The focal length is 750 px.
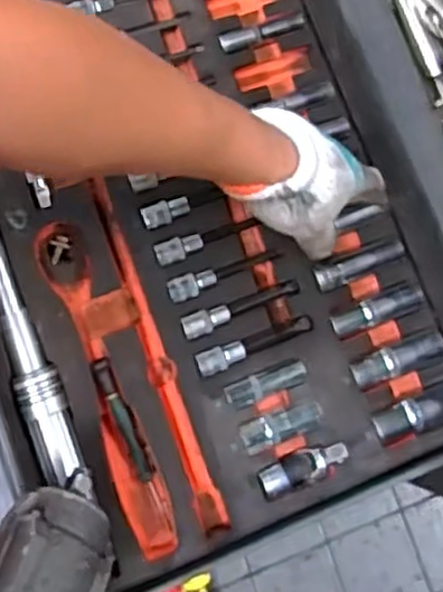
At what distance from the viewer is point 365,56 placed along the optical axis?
0.54 metres

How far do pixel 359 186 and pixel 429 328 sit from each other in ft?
0.48

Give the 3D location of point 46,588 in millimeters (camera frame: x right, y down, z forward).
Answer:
(-96, 153, 439)

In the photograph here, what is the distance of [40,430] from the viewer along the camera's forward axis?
0.57 m

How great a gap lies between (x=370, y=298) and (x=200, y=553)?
23.3 cm

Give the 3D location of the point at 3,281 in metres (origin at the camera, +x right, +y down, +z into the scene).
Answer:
(-0.164, -0.011, 0.563)

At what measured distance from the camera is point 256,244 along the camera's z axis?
631 mm

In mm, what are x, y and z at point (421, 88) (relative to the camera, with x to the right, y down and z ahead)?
(146, -152, 549)

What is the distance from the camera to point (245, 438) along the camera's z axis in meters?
0.61

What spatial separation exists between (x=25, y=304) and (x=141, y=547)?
0.20 meters

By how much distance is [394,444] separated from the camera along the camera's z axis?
2.085ft

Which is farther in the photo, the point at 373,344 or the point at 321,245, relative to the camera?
the point at 373,344

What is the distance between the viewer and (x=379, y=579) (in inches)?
62.58

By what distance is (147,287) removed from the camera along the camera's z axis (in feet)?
1.97

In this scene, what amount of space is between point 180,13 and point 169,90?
10.13 inches

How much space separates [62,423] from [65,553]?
13.1 centimetres

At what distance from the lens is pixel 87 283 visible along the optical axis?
1.971 feet

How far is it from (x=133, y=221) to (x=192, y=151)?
0.17m

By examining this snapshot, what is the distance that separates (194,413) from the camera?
0.59m
